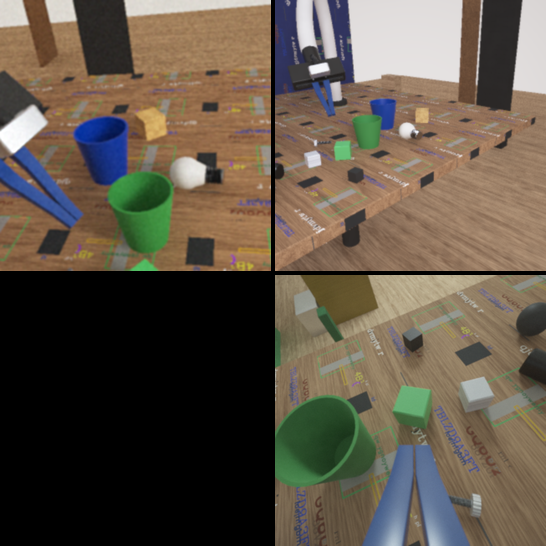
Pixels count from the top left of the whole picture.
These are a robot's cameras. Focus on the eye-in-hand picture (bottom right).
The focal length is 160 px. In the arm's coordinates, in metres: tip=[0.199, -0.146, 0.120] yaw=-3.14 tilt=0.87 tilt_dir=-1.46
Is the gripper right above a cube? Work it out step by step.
Cube: at (475, 394)
Where the gripper would land if it went straight down: (425, 469)
Error right in the image: about 0.063 m
Error up in the image: about 0.076 m
Image right, in the arm's axes = (cos(yaw), sin(yaw)) = (cos(-3.14), sin(-3.14)) = (-1.000, -0.002)
Image up, in the arm's axes = (-sin(yaw), cos(yaw)) = (0.002, -1.000)
Move = error right * image right + error up * image up = 0.063 * (-1.000, -0.002) + 0.076 * (0.002, -1.000) = (-0.063, -0.076) m
New position = tip + move = (0.199, -0.146) + (-0.063, -0.076) = (0.136, -0.222) m
Length of the move = sqrt((-0.063)^2 + (-0.076)^2) = 0.099 m
Lined up (within 0.02 m)? 0.099 >= 0.02, so no
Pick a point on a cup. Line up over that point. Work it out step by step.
Cup: at (322, 443)
Where the gripper would land if it went straight down: (425, 469)
Error right in the image: about -0.116 m
Error up in the image: about 0.027 m
Image right, in the arm's axes = (cos(yaw), sin(yaw)) = (cos(-3.14), sin(-3.14)) = (-1.000, -0.002)
Image up, in the arm's axes = (-sin(yaw), cos(yaw)) = (0.002, -1.000)
Move = error right * image right + error up * image up = -0.116 * (-1.000, -0.002) + 0.027 * (0.002, -1.000) = (0.116, -0.027) m
New position = tip + move = (0.199, -0.146) + (0.116, -0.027) = (0.315, -0.173) m
Length of the move = sqrt(0.116^2 + (-0.027)^2) = 0.119 m
Lined up before moving (within 0.02 m)? 0.119 >= 0.02, so no
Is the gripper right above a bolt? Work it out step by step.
Bolt: at (469, 503)
Where the gripper would land if it went straight down: (425, 469)
Error right in the image: about 0.042 m
Error up in the image: about -0.033 m
Image right, in the arm's axes = (cos(yaw), sin(yaw)) = (cos(-3.14), sin(-3.14)) = (-1.000, -0.002)
Image up, in the arm's axes = (-sin(yaw), cos(yaw)) = (0.002, -1.000)
Move = error right * image right + error up * image up = 0.042 * (-1.000, -0.002) + (-0.033) * (0.002, -1.000) = (-0.042, 0.033) m
New position = tip + move = (0.199, -0.146) + (-0.042, 0.033) = (0.157, -0.113) m
Length of the move = sqrt((-0.042)^2 + 0.033^2) = 0.053 m
Lined up (within 0.02 m)? 0.053 >= 0.02, so no
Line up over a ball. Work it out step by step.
Ball: at (532, 319)
Where the gripper would land if it went straight down: (425, 469)
Error right in the image: about 0.155 m
Error up in the image: about 0.184 m
Image right, in the arm's axes = (cos(yaw), sin(yaw)) = (cos(-3.14), sin(-3.14)) = (-1.000, -0.002)
Image up, in the arm's axes = (-sin(yaw), cos(yaw)) = (0.002, -1.000)
Move = error right * image right + error up * image up = 0.155 * (-1.000, -0.002) + 0.184 * (0.002, -1.000) = (-0.155, -0.184) m
New position = tip + move = (0.199, -0.146) + (-0.155, -0.184) = (0.044, -0.330) m
Length of the move = sqrt((-0.155)^2 + (-0.184)^2) = 0.241 m
Lined up before moving (within 0.02 m)? 0.241 >= 0.02, so no
